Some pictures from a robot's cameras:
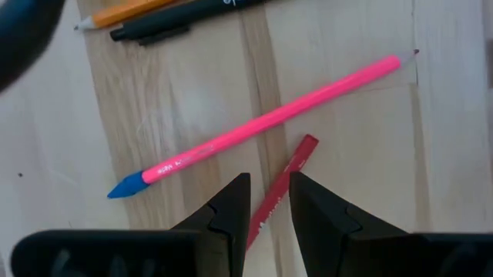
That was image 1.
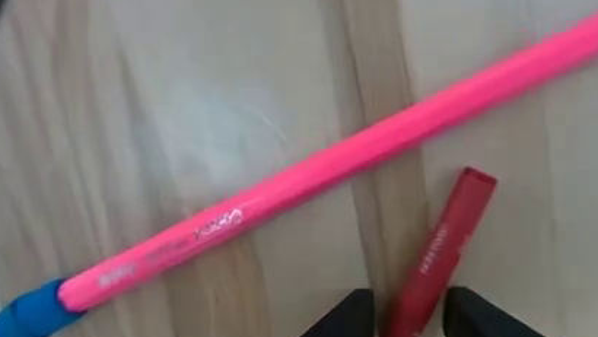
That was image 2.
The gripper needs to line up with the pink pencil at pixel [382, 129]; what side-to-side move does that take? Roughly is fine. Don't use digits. left eight millimetres
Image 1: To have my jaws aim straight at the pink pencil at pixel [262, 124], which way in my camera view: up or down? up
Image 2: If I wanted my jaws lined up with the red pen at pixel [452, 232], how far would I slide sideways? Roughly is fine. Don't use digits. right five millimetres
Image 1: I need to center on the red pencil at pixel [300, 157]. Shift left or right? right
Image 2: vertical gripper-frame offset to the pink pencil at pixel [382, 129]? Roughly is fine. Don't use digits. up forty-four millimetres
